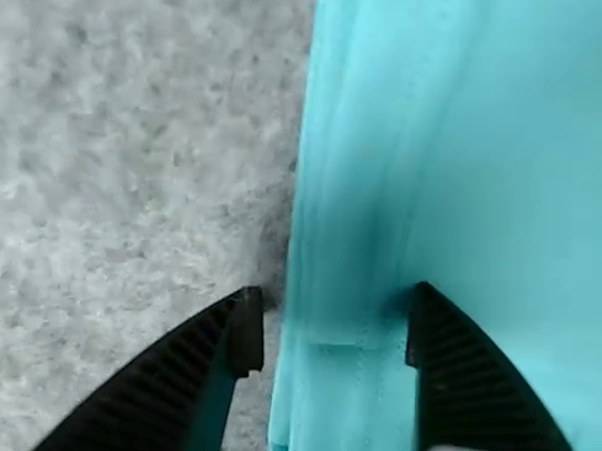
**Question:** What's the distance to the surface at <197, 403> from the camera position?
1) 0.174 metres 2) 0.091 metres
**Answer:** 2

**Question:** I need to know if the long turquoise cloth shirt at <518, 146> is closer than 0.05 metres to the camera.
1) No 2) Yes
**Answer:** 1

